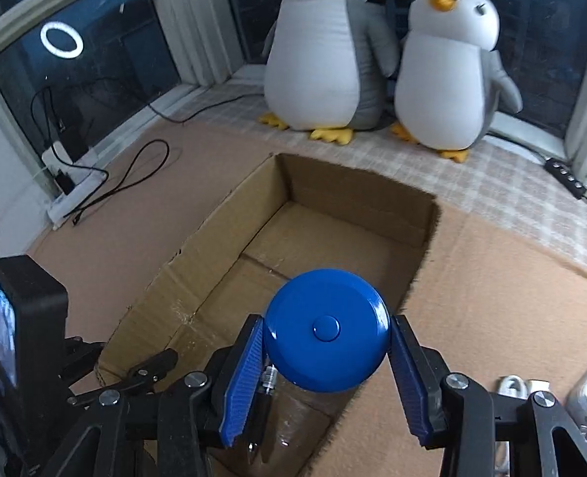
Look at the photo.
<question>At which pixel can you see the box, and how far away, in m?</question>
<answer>(359, 187), 0.258 m</answer>
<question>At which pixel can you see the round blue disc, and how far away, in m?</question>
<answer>(327, 338), 0.108 m</answer>
